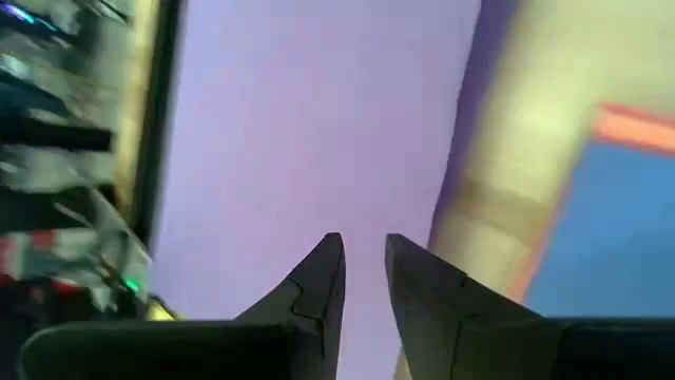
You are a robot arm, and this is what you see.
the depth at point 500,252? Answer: 14.0 centimeters.
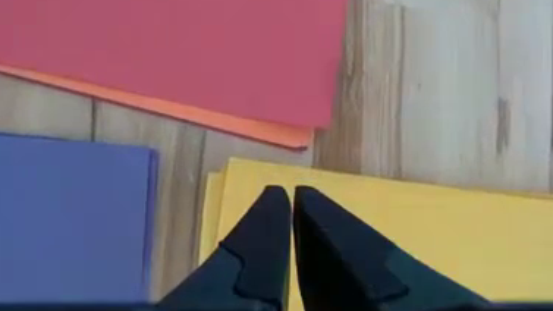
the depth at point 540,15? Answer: 36.1 centimeters.
